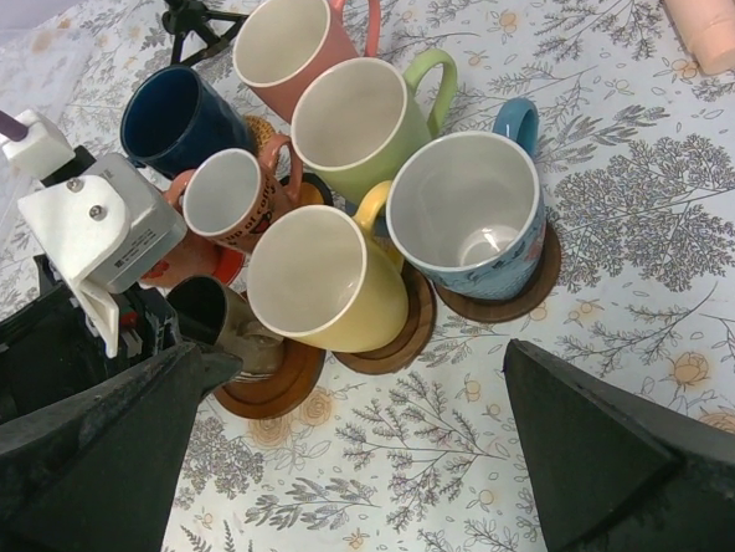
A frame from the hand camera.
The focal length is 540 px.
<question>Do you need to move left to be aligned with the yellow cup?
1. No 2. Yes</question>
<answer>2</answer>
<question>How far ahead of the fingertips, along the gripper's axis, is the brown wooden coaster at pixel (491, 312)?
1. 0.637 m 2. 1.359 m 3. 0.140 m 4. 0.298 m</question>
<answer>3</answer>
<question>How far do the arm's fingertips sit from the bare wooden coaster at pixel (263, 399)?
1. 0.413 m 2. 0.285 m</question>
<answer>2</answer>
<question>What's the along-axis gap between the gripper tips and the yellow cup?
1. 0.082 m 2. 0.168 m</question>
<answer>2</answer>
